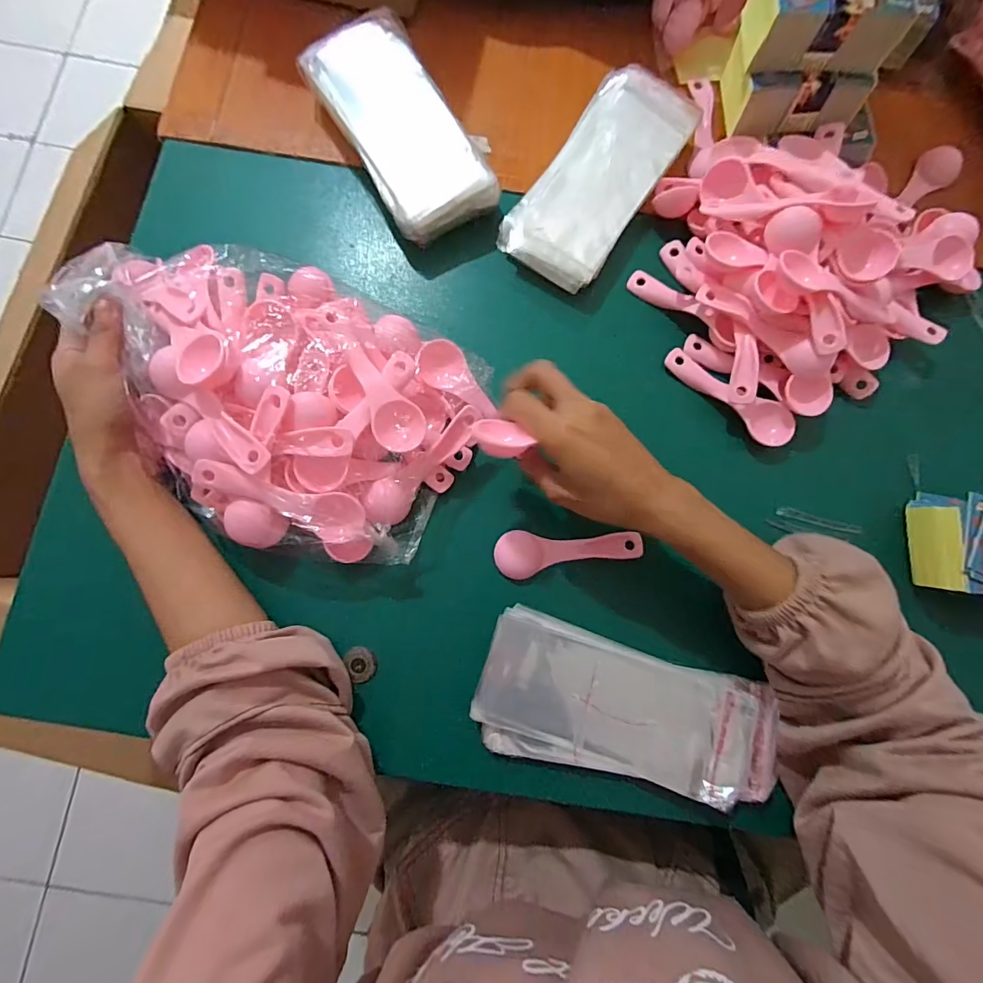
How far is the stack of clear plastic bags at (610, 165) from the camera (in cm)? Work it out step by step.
Opposite edges: (663, 81), (533, 271)
True size parallel to the image plane ≈ 19.7 cm
Size in pixels = √((663 − 533)² + (271 − 81)²) = 230 px
Focal length ≈ 450 px
Depth = focal length × true size / size in pixels = 450 × 19.7 / 230 = 38.5 cm
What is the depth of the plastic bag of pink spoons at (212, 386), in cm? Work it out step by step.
Opposite edges: (51, 280), (445, 493)
True size parallel to the image plane ≈ 32.1 cm
Size in pixels = √((445 − 51)² + (493 − 280)²) = 448 px
Depth = focal length × true size / size in pixels = 450 × 32.1 / 448 = 32.2 cm
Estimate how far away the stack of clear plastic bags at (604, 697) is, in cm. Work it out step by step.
Opposite edges: (480, 673), (776, 767)
True size parallel to the image plane ≈ 21.4 cm
Size in pixels = √((776 − 480)² + (767 − 673)²) = 311 px
Depth = focal length × true size / size in pixels = 450 × 21.4 / 311 = 31.0 cm
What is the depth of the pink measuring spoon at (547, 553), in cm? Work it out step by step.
Opposite edges: (492, 555), (642, 555)
True size parallel to the image plane ≈ 11.6 cm
Size in pixels = 642 − 492 = 150 px
Depth = focal length × true size / size in pixels = 450 × 11.6 / 150 = 34.8 cm
